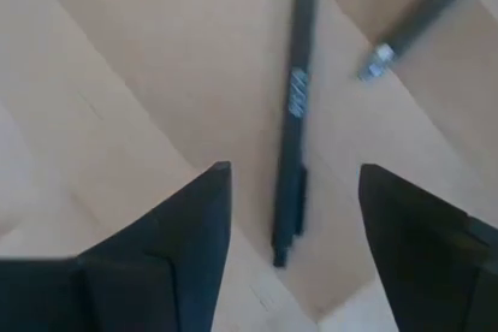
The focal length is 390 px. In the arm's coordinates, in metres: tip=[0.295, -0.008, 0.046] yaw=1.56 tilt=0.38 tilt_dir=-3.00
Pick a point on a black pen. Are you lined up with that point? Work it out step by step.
Black pen: pixel (292, 173)
Spot straight below the gripper: (291, 159)
Error right in the image ≈ 0.001 m
Error up in the image ≈ -0.006 m
Image right, in the arm's axes = (cos(yaw), sin(yaw)) = (cos(1.56), sin(1.56)) = (0.011, 1.000)
Image up, in the arm's axes = (-sin(yaw), cos(yaw)) = (-1.000, 0.011)
Move = error right × image right + error up × image up = 0.001 × (0.011, 1.000) + (-0.006) × (-1.000, 0.011) = (0.006, 0.001) m
Target = tip + move = (0.295, -0.008) + (0.006, 0.001) = (0.301, -0.007) m
Length of the move = √(0.006² + 0.001²) = 0.006 m
Lined up (within 0.02 m)? 0.006 < 0.02, so yes
